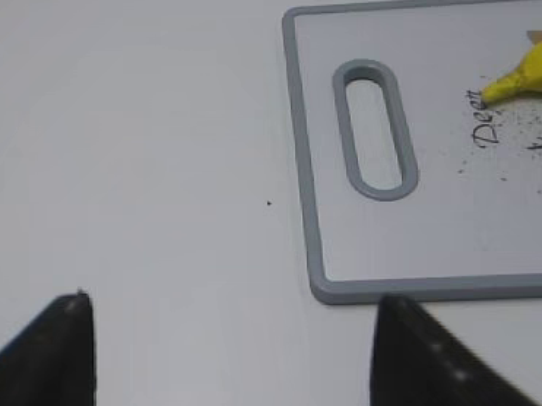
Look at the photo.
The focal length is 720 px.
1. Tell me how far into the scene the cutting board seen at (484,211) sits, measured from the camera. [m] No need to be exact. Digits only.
0.39
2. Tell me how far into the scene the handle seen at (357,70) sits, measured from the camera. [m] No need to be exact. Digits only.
0.47
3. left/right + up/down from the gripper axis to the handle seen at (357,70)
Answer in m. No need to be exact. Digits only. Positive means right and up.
[+0.08, -0.04]
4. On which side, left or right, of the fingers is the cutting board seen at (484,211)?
right
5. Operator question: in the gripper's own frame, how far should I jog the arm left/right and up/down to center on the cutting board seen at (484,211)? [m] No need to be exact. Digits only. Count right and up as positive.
[+0.14, -0.09]
